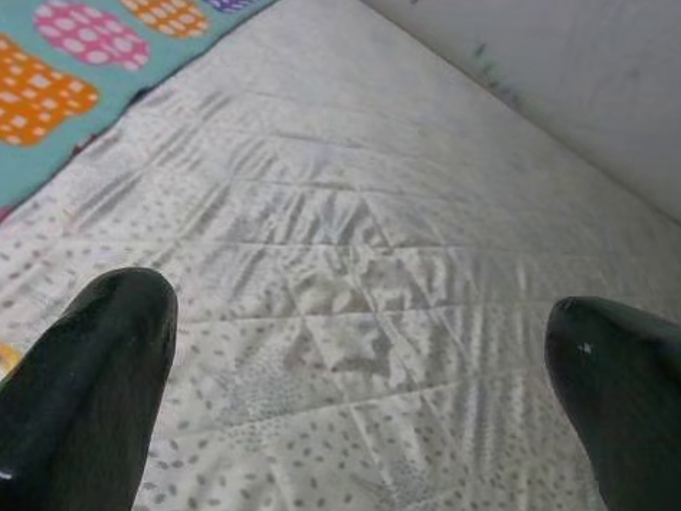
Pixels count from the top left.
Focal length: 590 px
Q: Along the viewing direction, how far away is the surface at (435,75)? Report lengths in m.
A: Roughly 1.264 m from the viewpoint.
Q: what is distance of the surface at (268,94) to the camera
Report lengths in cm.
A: It's 83.2 cm away.
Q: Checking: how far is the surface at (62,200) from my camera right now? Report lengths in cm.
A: Roughly 51.4 cm from the viewpoint.
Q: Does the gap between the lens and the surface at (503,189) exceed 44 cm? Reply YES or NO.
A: YES.
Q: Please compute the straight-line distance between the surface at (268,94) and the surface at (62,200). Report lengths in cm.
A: Straight line: 39.3 cm.
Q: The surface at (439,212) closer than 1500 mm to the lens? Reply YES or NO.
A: YES.
